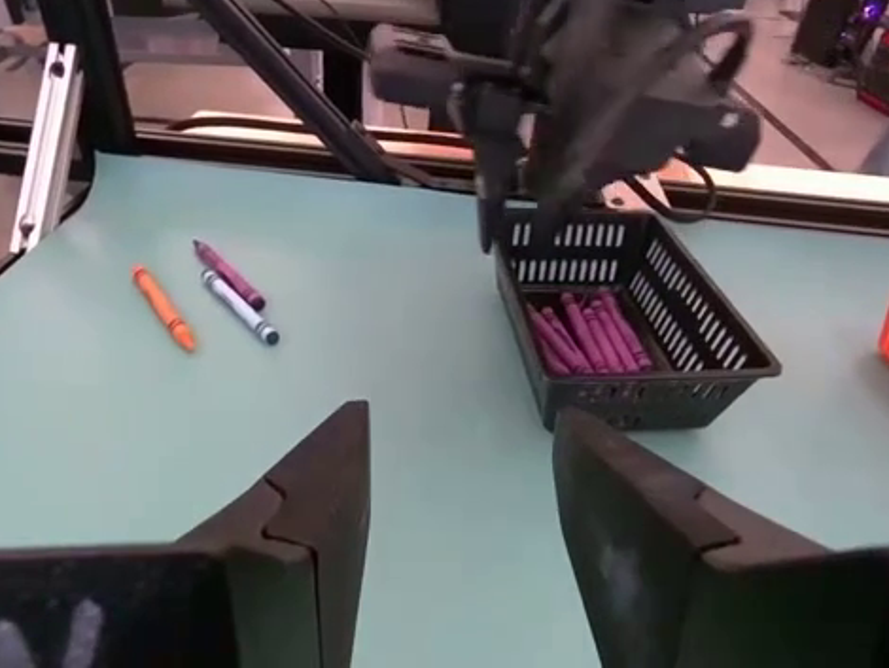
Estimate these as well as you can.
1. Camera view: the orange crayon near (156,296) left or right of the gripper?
Left
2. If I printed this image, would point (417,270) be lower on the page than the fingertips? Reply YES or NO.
NO
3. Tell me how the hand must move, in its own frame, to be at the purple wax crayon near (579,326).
Right 90 millimeters / down 70 millimeters / forward 245 millimeters
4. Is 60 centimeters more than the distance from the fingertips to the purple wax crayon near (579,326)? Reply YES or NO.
YES
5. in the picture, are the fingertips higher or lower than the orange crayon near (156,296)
Lower
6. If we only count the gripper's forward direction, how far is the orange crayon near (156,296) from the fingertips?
251 millimeters
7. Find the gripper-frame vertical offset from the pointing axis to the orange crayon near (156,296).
Down 53 millimeters
